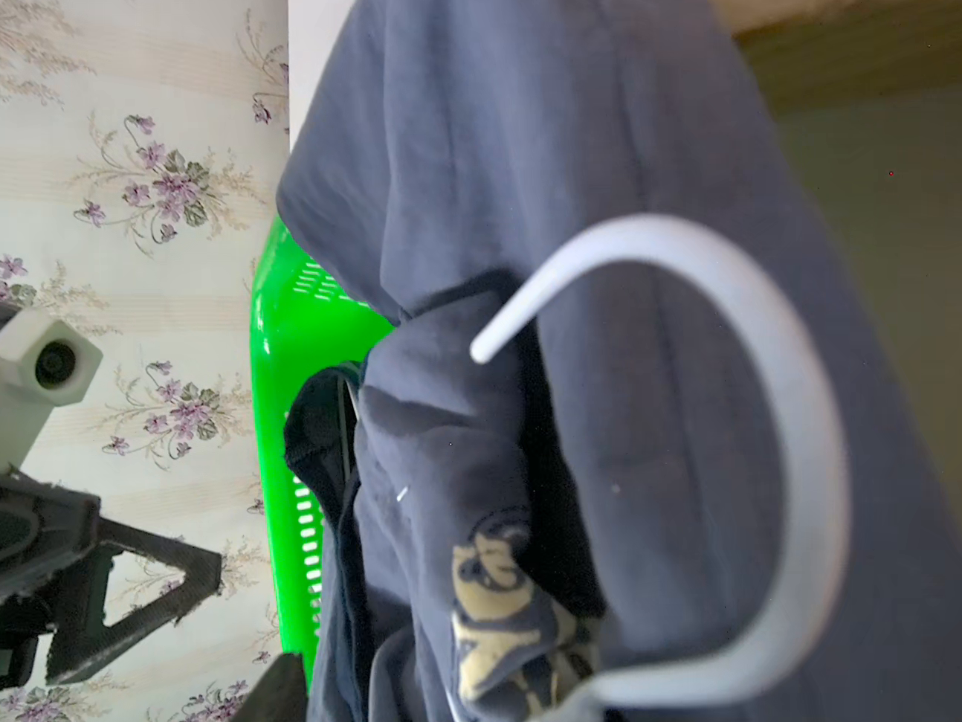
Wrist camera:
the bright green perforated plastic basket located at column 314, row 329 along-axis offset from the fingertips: 0.213m
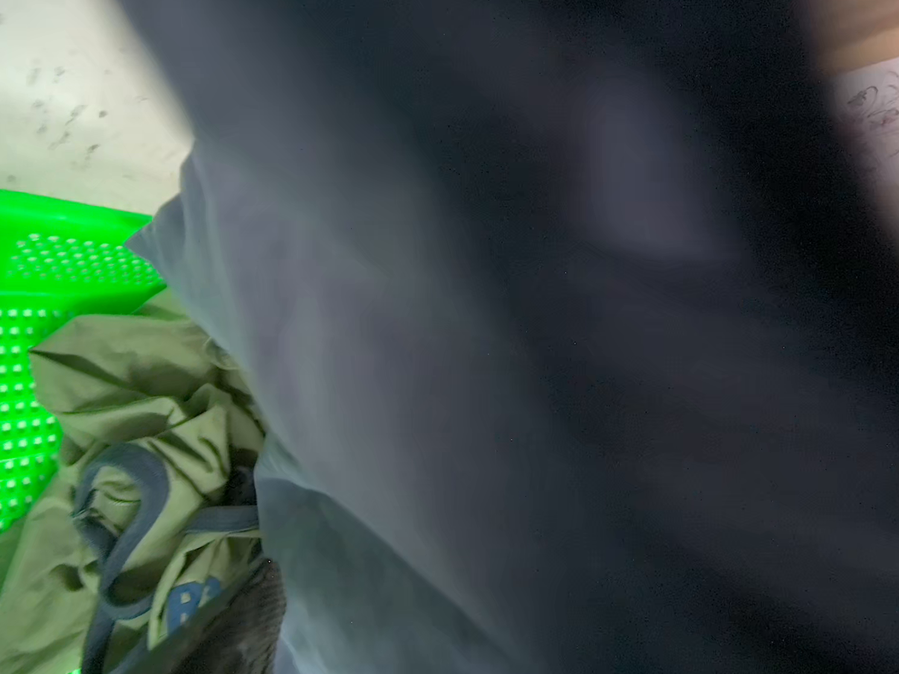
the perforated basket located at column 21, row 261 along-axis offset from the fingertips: 0.178m
